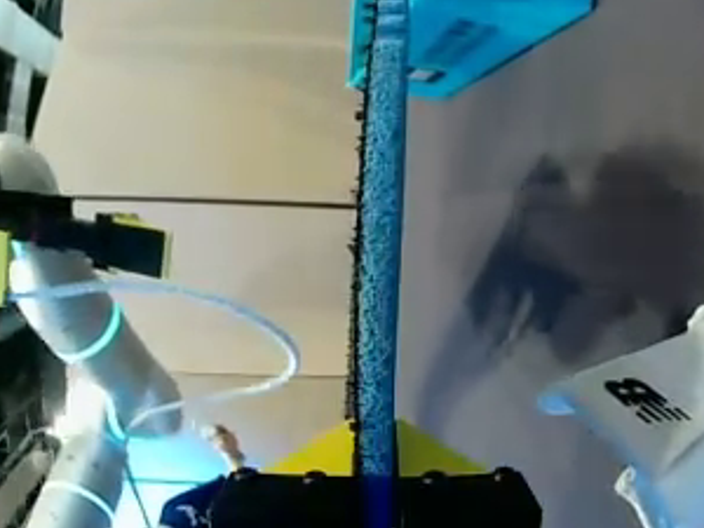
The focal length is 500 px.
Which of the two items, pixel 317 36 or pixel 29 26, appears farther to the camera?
pixel 29 26

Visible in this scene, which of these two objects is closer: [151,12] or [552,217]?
[552,217]

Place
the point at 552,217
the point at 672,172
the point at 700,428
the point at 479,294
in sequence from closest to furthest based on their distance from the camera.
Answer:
the point at 700,428 → the point at 672,172 → the point at 552,217 → the point at 479,294

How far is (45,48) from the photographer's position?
4.83 metres

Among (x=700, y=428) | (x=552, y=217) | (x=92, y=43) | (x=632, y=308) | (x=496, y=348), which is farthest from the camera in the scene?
(x=92, y=43)

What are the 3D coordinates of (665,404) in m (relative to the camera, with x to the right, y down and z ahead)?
(0.081, 0.038, 0.107)

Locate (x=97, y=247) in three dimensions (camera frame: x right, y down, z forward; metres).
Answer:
(-0.123, -0.007, 0.216)

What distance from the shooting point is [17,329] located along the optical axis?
5.32 meters

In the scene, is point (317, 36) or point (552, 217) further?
point (317, 36)

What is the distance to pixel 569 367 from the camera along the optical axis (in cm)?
38.4

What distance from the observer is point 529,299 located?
0.46 m

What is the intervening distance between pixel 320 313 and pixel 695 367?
175.1cm

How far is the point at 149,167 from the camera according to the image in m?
1.58

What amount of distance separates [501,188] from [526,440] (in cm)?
26.7

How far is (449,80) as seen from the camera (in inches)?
23.01

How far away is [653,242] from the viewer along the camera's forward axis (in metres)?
0.29

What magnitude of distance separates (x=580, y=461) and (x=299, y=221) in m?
1.42

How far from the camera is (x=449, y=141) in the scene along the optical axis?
2.180 ft

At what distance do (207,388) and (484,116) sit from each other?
5.785 ft

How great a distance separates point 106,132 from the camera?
1552 mm

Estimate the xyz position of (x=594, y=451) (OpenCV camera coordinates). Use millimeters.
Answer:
(191, 152, 340)

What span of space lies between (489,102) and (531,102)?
97mm

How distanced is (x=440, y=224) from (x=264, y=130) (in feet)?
3.77
